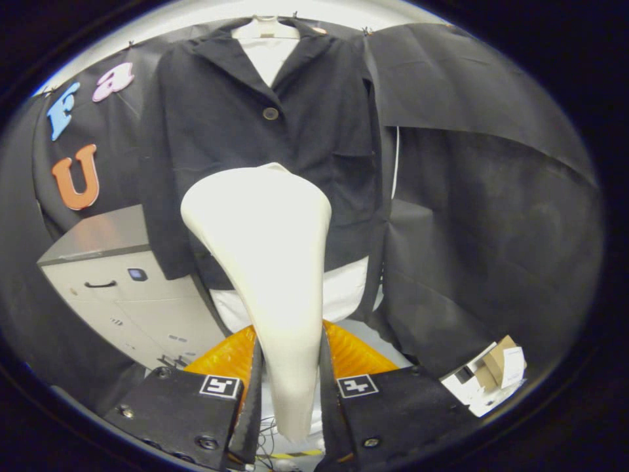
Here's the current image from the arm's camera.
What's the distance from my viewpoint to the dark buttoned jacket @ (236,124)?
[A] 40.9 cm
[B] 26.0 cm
B
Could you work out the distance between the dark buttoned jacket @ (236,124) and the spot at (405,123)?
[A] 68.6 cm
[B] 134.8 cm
A
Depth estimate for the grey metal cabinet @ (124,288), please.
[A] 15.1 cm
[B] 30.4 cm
B
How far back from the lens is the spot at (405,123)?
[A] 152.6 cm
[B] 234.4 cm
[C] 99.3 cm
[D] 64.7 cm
D
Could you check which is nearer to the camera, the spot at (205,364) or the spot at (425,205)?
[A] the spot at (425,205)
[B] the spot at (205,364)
B
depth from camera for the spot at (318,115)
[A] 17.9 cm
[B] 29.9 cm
B
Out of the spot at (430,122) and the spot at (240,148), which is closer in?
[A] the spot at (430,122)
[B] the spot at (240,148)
B
